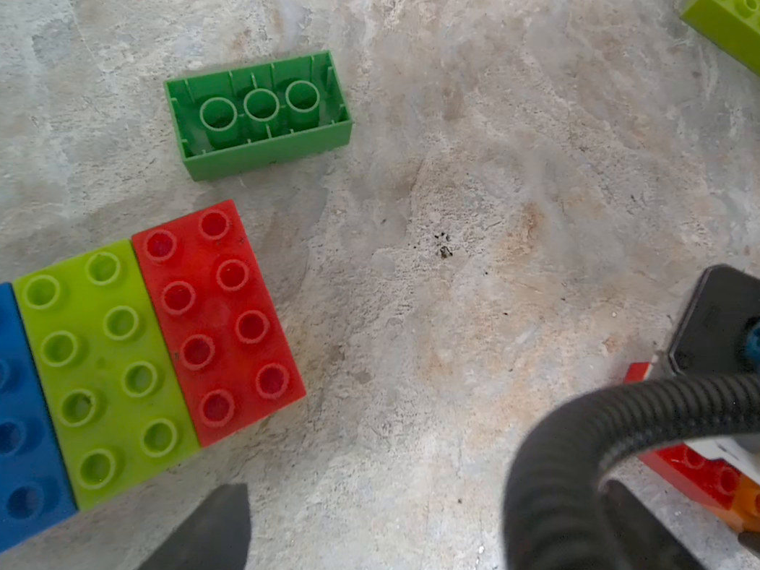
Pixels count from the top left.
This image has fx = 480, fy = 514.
How far does the arm still need to advance before the fingertips are even with the red lego brick? No need to be exact.
5 cm

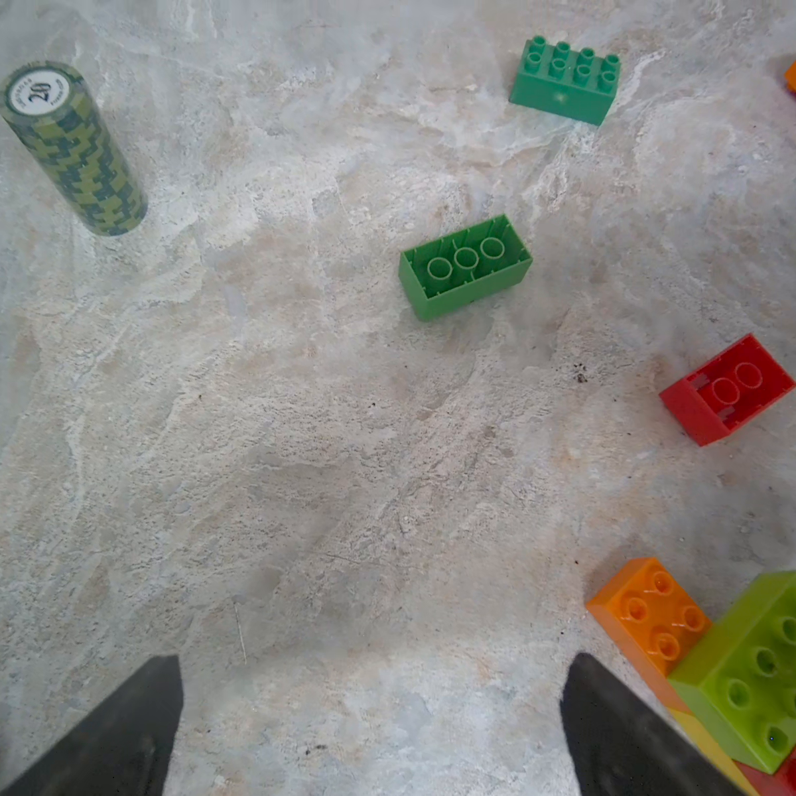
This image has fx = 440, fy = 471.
How far does the arm still need to advance before the fingertips are even with the studs-up green brick @ <565, 79>? No need to be exact.
28 cm

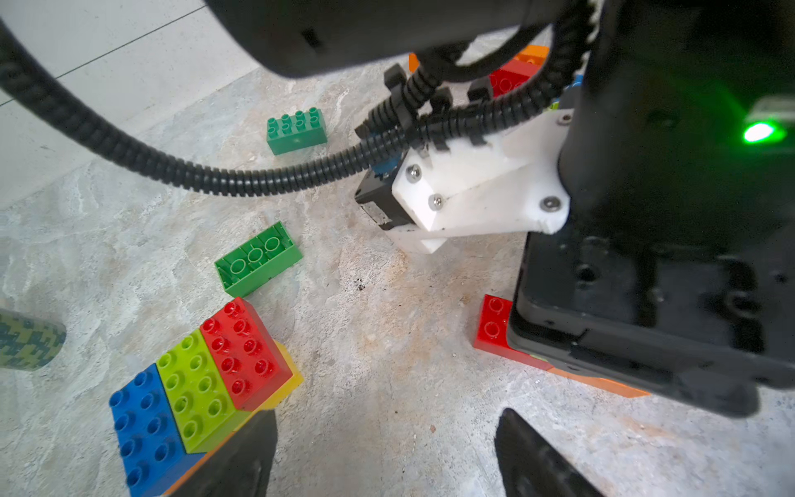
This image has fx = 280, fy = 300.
How far does the arm still need to advance before the fingertips are even with the blue-lime-red slab @ <193, 387>? No need to be exact.
5 cm

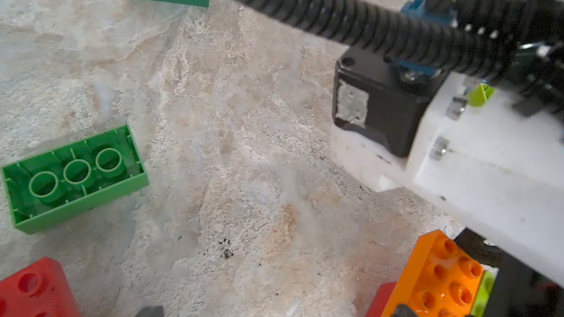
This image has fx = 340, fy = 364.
How far does the arm still need to advance before the fingertips are even with the green brick @ <74, 178>? No need to be exact.
9 cm

